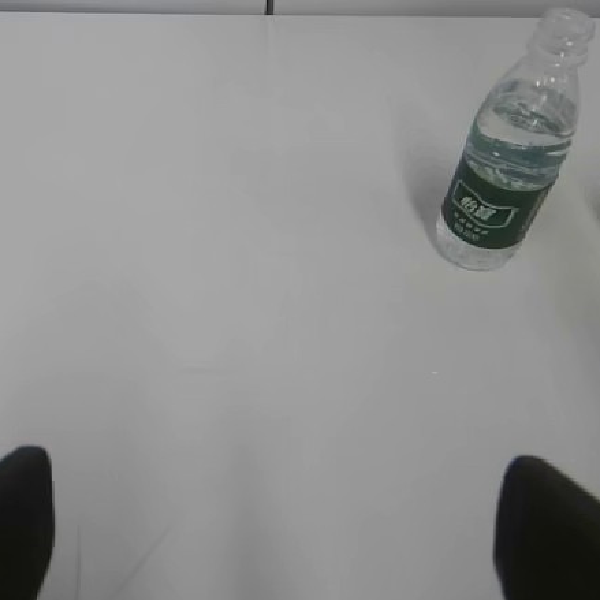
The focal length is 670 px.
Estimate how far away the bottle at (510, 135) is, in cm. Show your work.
True size ≈ 5.1 cm
Edge pixels: (474, 120), (565, 158)
Apparent size = sqrt((565 - 474)^2 + (158 - 120)^2) = 99 px
Distance from the camera = focal length * true size / apparent size = 670 * 5.1 / 99 = 34.5 cm
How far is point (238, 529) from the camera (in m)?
0.332
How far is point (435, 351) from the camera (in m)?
0.407
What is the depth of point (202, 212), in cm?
47.6
